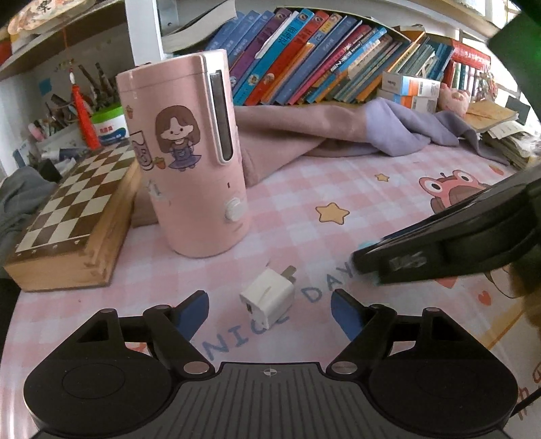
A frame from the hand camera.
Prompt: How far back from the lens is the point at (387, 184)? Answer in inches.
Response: 11.7 in

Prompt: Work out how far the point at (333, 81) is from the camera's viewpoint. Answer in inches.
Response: 16.5 in

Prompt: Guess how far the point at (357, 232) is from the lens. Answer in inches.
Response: 9.3 in

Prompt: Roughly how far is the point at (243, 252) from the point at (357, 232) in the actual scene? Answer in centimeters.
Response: 11.0 cm

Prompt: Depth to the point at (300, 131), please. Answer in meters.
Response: 0.315 m

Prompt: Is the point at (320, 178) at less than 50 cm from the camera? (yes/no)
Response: yes

